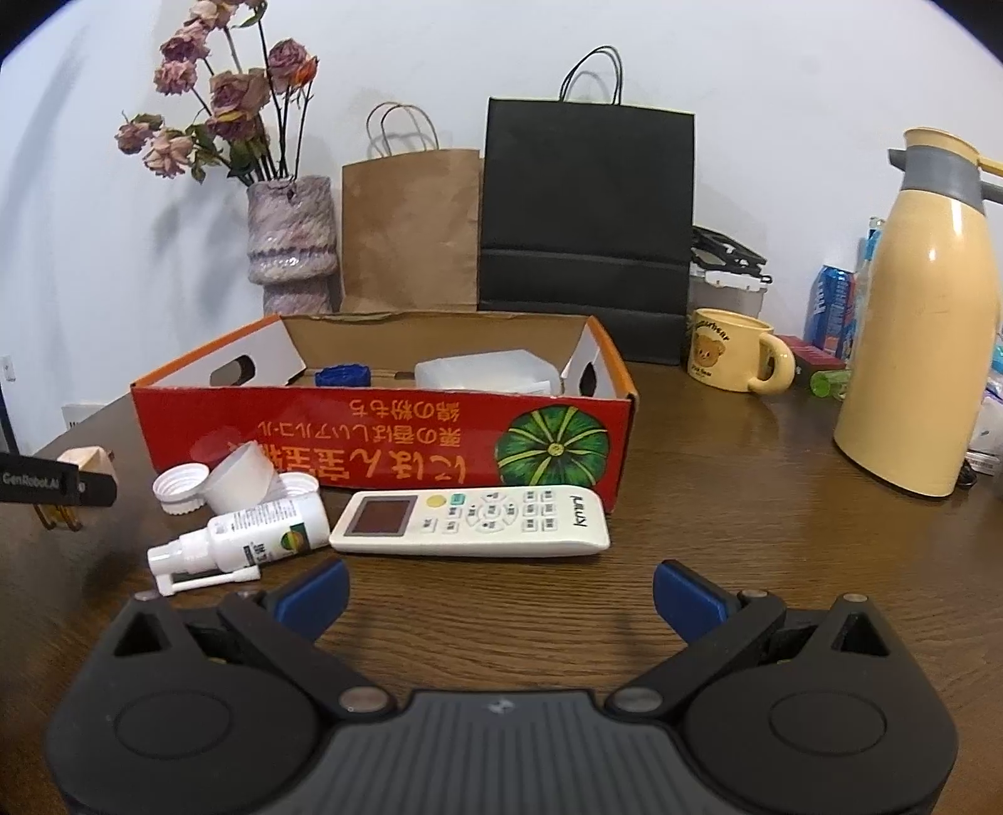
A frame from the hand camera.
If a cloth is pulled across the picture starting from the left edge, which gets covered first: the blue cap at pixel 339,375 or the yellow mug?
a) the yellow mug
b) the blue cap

b) the blue cap

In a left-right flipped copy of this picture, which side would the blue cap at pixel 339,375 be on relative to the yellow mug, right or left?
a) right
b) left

a) right

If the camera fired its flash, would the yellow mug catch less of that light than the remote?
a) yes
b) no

a) yes

